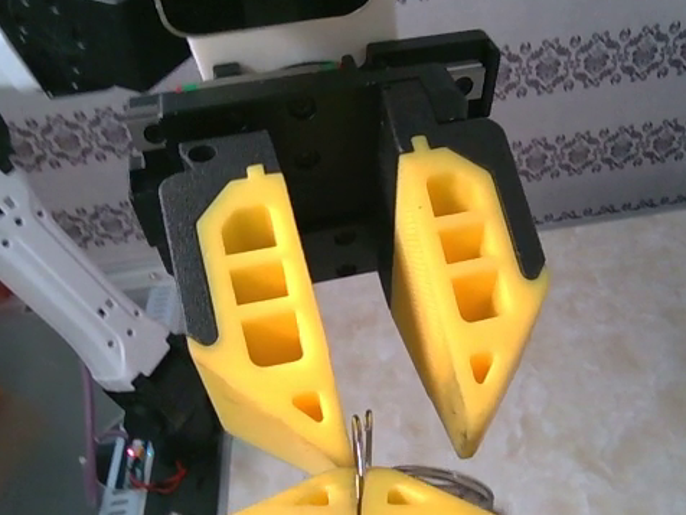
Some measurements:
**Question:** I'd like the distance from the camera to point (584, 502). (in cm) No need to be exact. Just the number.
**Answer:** 50

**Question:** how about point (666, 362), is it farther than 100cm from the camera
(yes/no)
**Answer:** No.

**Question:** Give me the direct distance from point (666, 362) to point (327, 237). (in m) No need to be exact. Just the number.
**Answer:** 0.57

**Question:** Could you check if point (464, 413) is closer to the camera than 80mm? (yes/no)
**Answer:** No.

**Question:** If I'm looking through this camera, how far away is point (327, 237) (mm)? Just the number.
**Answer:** 169

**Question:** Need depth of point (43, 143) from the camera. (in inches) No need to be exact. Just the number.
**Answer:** 28

